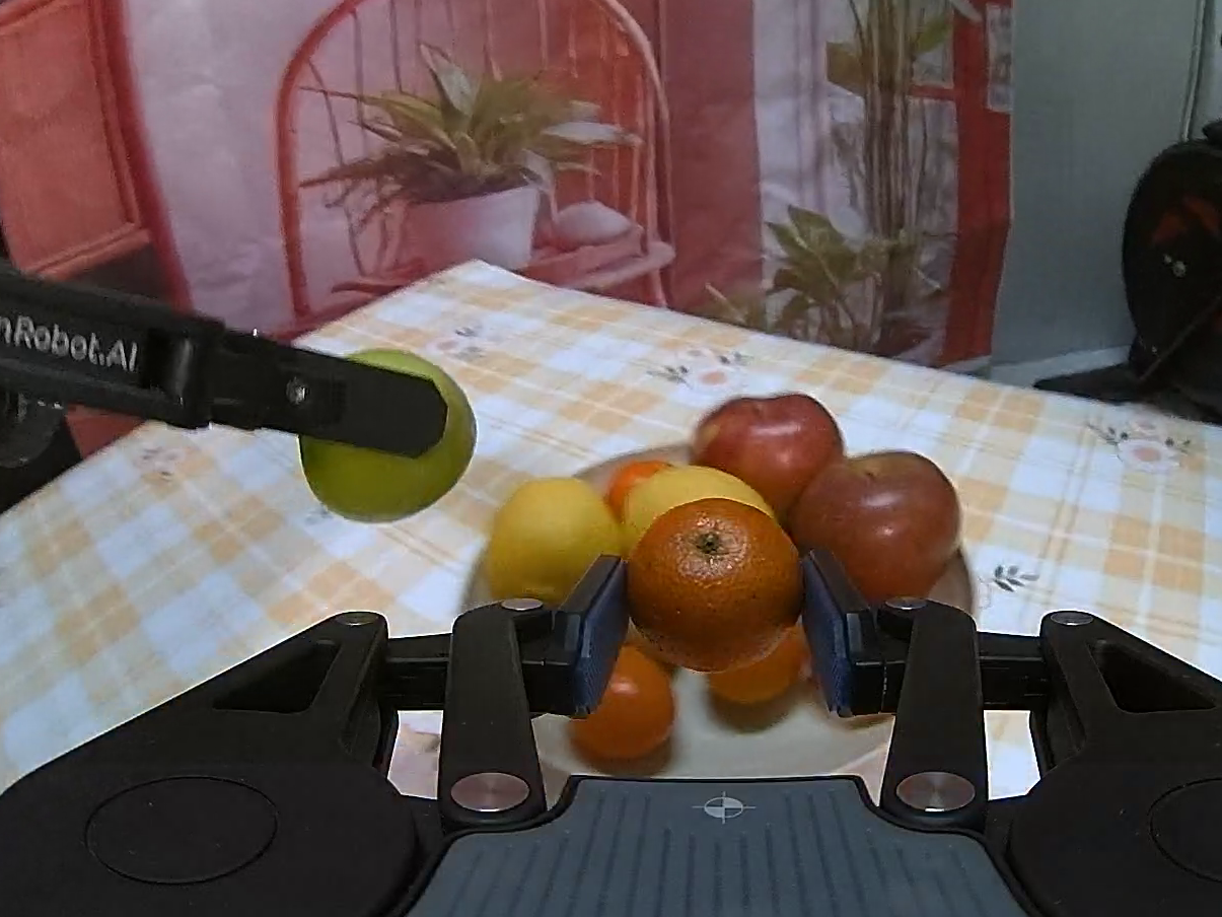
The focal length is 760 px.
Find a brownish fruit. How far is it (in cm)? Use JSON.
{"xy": [887, 514], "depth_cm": 25.7}
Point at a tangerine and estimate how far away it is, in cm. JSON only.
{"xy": [634, 715], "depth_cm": 21.9}
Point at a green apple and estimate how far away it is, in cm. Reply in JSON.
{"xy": [357, 482], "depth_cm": 16.8}
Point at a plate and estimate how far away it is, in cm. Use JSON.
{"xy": [791, 733], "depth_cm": 23.8}
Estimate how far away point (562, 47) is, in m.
0.701
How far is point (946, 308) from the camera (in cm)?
103.0
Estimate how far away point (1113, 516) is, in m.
0.328
